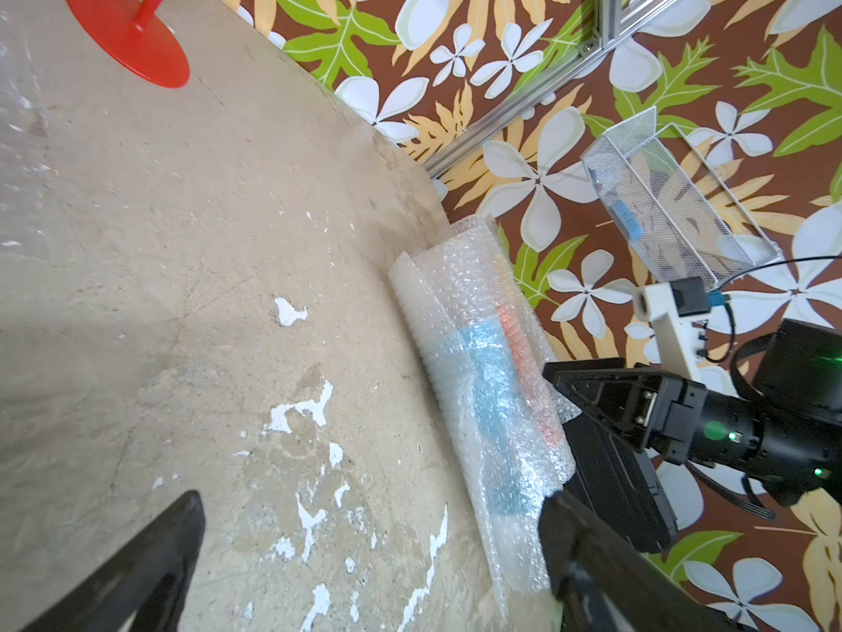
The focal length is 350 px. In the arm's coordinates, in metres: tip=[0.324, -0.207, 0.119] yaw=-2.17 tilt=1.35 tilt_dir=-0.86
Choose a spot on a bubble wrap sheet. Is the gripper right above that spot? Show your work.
Bubble wrap sheet: at (474, 325)
Going straight down, the gripper lands at: (176, 567)
Offset right in the image: about 0.179 m
Offset up in the image: about 0.200 m
Image right, in the arm's axes = (cos(yaw), sin(yaw)) = (cos(-2.17), sin(-2.17)) = (-0.564, -0.826)
Image up, in the arm's axes = (-sin(yaw), cos(yaw)) = (0.826, -0.564)
Move = offset right * image right + offset up * image up = 0.179 * (-0.564, -0.826) + 0.200 * (0.826, -0.564) = (0.064, -0.261) m
Goal = tip + move = (0.324, -0.207) + (0.064, -0.261) = (0.388, -0.468) m
Length of the move = sqrt(0.064^2 + (-0.261)^2) = 0.269 m
Lined up (within 0.02 m)? 0.269 >= 0.02, so no
